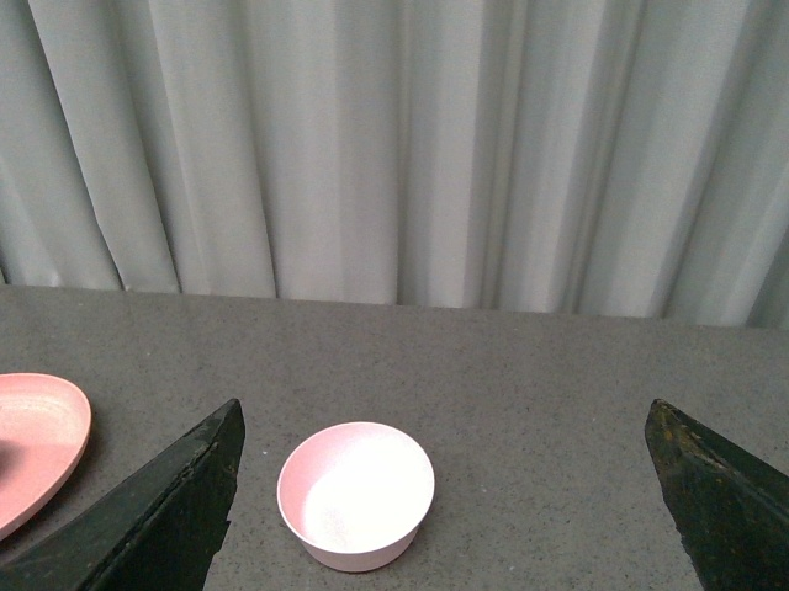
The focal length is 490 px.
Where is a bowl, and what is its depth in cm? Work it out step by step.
Position in the image: (354, 495)
Edge pixels: (306, 440), (410, 544)
Apparent span = sqrt((410 - 306)**2 + (544 - 440)**2) = 147 px
Actual span ~ 12.3 cm
Depth = focal length * actual span / apparent span = 490 * 12.3 / 147 = 41.0 cm
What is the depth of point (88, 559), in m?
0.060
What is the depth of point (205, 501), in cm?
8.3
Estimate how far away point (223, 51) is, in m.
0.532
